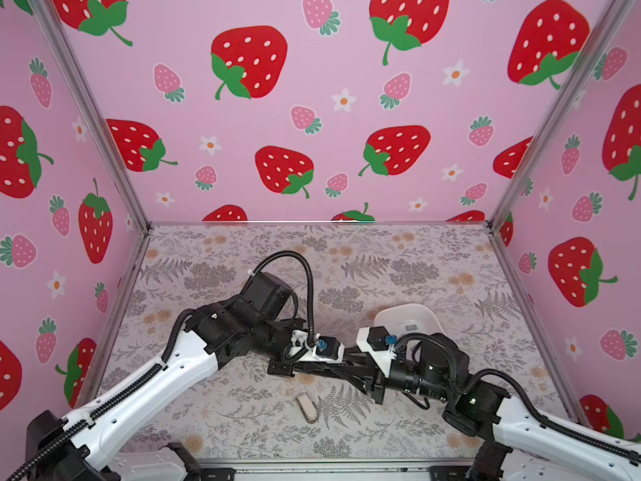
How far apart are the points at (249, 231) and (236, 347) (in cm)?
74.4
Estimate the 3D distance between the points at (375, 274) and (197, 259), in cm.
55.0
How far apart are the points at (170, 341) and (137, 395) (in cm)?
7.3
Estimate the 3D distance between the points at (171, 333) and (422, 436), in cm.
62.8
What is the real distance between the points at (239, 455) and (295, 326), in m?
0.365
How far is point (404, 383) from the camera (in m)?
0.629
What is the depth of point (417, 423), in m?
0.840
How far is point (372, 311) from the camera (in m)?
1.035
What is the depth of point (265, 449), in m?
0.808
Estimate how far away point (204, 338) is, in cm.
50.0
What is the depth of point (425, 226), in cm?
123.6
